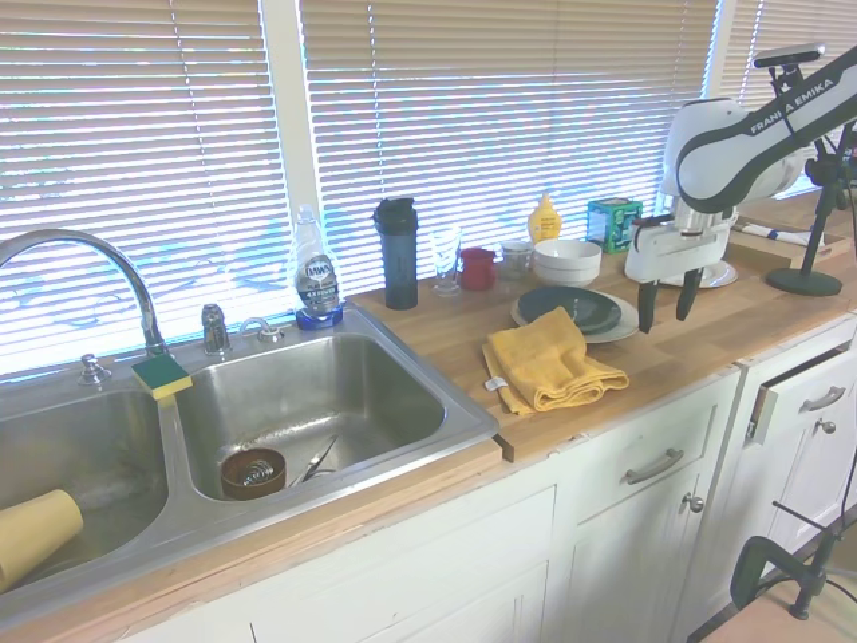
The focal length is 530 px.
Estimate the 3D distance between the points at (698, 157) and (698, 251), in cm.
23.3
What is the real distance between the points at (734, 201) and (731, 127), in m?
0.086
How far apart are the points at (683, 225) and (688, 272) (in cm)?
12.4
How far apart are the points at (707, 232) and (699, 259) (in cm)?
4.4
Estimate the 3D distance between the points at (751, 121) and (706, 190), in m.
0.087
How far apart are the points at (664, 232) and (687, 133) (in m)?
0.139
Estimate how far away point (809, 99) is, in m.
0.557
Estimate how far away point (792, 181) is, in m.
0.695
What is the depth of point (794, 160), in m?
0.674
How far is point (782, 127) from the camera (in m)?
0.580
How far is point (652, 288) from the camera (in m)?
0.830
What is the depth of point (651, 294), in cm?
83.4
